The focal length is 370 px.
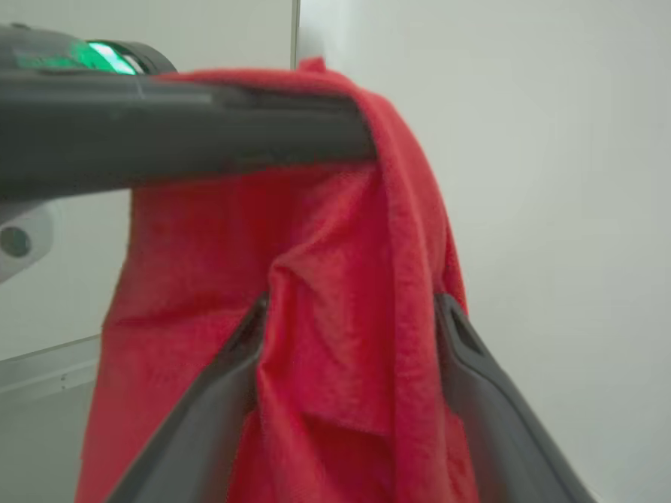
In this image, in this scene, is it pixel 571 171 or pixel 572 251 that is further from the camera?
pixel 572 251

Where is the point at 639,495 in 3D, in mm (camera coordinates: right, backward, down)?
(467, -490, 374)

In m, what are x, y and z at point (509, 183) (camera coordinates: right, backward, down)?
(0.231, -0.484, -0.091)

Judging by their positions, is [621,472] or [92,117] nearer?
[92,117]

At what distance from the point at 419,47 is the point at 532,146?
0.834 feet

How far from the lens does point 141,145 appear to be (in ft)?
0.229

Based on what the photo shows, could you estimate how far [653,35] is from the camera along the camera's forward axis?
0.335 meters

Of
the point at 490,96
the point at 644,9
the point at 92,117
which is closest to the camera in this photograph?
the point at 92,117

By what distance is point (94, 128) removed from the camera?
2.66 inches

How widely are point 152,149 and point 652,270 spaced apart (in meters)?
0.590

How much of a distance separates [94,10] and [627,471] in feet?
3.467

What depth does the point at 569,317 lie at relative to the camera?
1.825 ft

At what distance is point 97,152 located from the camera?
68 millimetres

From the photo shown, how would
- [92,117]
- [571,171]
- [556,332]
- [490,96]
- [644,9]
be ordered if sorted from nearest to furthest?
1. [92,117]
2. [644,9]
3. [571,171]
4. [490,96]
5. [556,332]

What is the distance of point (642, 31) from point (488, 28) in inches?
7.63

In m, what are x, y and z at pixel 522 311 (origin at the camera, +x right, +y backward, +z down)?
(0.331, -0.626, 0.106)

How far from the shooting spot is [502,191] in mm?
493

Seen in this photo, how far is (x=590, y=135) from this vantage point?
40.3 centimetres

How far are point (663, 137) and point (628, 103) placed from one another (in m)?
0.050

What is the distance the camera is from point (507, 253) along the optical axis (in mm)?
529

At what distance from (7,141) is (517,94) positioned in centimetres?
51.9

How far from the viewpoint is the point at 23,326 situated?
2.162ft

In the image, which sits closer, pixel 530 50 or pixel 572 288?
pixel 530 50
